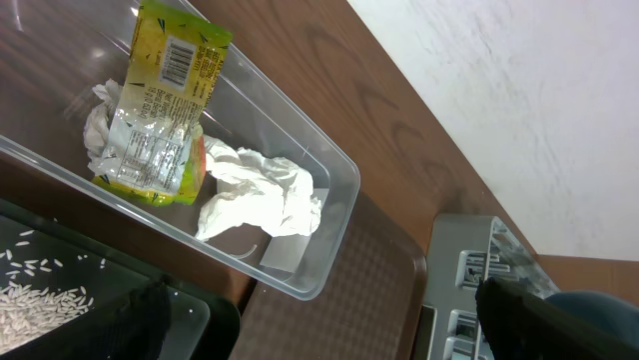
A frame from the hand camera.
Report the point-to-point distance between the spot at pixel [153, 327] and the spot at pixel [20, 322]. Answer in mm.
203
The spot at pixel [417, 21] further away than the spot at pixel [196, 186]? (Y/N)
Y
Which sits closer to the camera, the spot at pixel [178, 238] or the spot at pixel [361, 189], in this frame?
spot at pixel [178, 238]
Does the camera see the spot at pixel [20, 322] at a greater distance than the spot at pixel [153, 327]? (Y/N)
Y
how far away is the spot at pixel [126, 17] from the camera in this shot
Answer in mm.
268
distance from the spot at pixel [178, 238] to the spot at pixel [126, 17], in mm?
201
